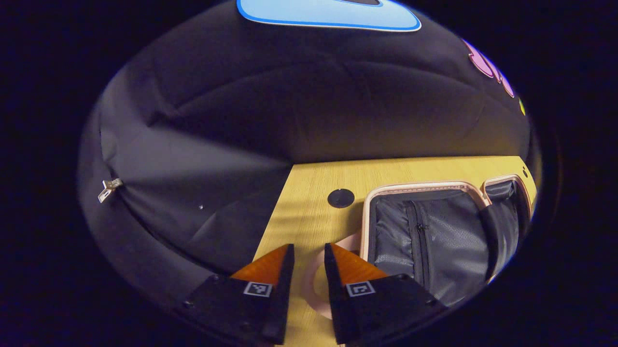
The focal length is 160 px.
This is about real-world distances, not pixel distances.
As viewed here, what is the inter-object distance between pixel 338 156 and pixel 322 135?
0.257 feet

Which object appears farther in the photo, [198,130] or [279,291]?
[198,130]

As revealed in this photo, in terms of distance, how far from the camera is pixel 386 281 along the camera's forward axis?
0.203 feet

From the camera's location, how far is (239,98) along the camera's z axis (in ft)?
0.661

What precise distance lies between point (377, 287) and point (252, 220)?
0.299 meters

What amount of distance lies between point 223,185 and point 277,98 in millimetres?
262

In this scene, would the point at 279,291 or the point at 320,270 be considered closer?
the point at 279,291

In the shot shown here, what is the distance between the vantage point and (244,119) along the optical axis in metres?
0.237

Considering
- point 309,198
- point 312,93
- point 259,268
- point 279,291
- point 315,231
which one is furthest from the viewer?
point 309,198

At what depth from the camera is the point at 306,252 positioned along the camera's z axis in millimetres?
209

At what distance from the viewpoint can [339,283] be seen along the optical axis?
72mm

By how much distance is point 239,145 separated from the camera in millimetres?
286

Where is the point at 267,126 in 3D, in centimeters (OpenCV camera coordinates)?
(-8.0, -10.0, 25.6)

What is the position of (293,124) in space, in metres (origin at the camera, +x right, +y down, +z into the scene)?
(-0.032, -0.102, 0.255)

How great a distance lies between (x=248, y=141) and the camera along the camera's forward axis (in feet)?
0.926

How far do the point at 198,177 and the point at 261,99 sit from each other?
0.826 feet

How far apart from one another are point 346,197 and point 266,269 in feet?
0.695

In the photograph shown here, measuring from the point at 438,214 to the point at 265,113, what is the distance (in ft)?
1.036

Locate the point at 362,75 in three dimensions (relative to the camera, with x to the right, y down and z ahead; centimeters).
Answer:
(7.2, -16.4, 16.8)

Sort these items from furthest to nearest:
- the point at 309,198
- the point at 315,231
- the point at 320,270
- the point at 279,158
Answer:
the point at 279,158
the point at 309,198
the point at 315,231
the point at 320,270

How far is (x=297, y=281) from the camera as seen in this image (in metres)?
0.168

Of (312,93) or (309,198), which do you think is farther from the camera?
(309,198)

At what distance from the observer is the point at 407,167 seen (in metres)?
0.306
